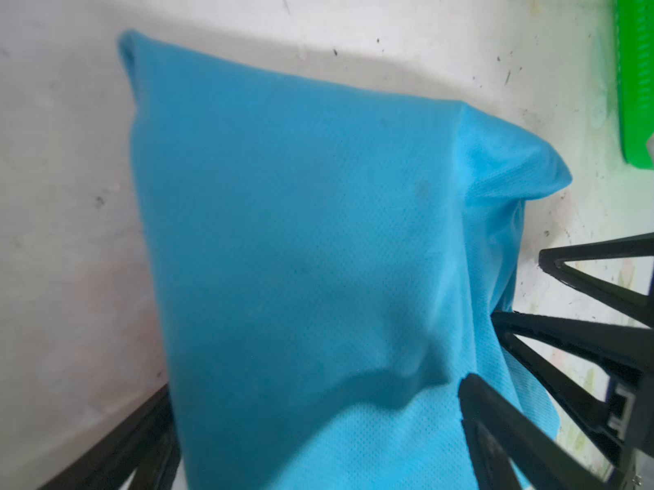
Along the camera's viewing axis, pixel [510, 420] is 0.073 meters out.
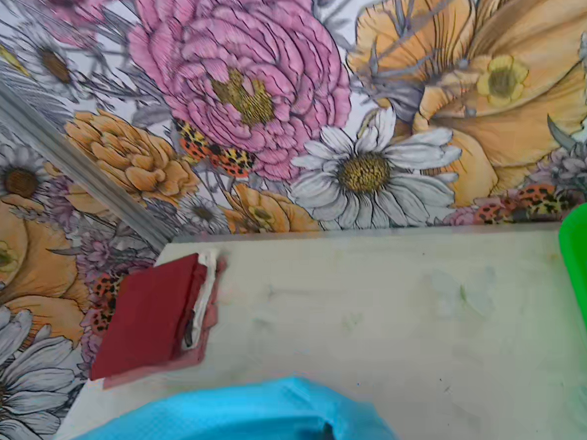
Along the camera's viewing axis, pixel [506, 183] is 0.488 meters out.
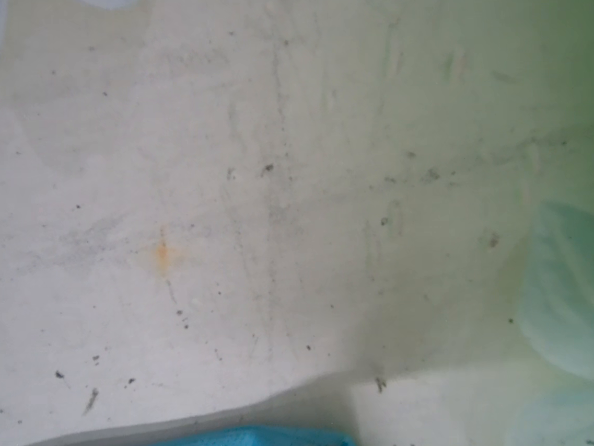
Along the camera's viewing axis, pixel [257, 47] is 0.106 meters out.
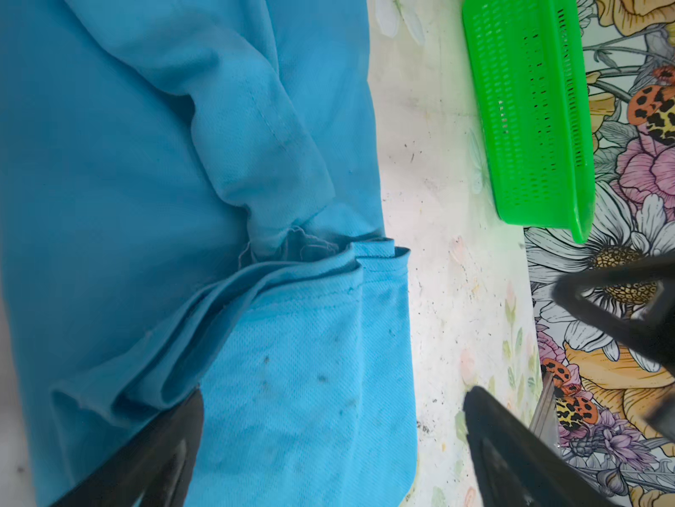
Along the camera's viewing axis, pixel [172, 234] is 0.121 meters out.
